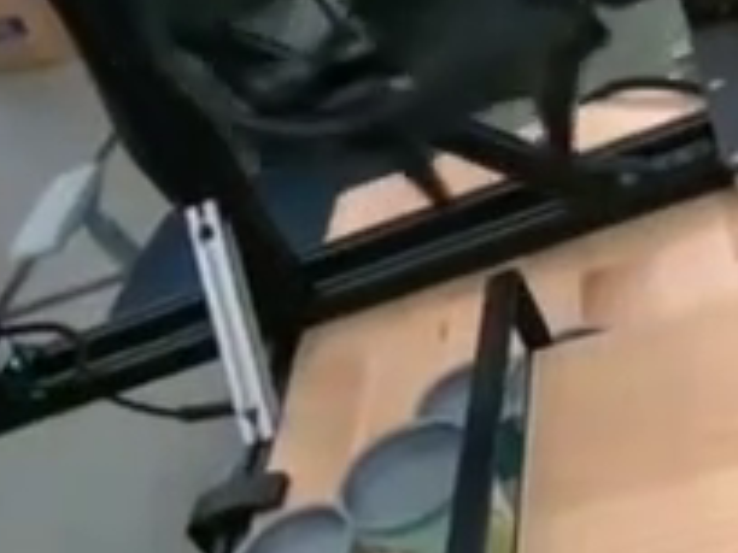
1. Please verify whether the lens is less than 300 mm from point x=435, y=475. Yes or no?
No
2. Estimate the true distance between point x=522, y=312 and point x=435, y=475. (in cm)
Roughly 12.5 cm
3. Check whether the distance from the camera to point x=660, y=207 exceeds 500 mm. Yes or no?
Yes
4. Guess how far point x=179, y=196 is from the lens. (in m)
Roughly 0.761 m
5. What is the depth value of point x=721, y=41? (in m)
Roughly 0.815 m
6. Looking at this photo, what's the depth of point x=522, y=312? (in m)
Roughly 0.385 m
